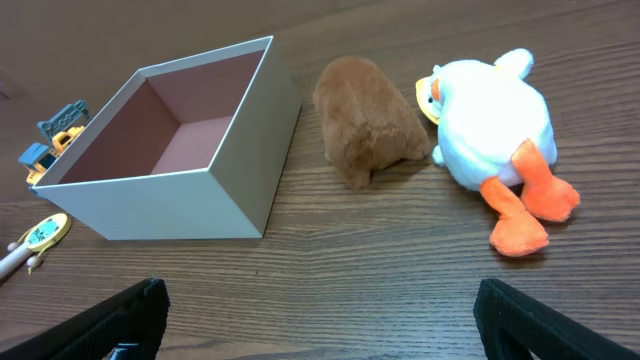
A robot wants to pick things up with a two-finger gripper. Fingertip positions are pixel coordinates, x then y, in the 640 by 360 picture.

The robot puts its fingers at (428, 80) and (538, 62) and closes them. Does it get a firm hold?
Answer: No

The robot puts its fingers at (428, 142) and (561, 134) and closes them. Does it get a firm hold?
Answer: Yes

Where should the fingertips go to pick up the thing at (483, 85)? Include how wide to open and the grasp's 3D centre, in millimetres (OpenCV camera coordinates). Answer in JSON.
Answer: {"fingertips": [[430, 129], [563, 134]], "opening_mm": 86, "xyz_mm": [127, -34, 234]}

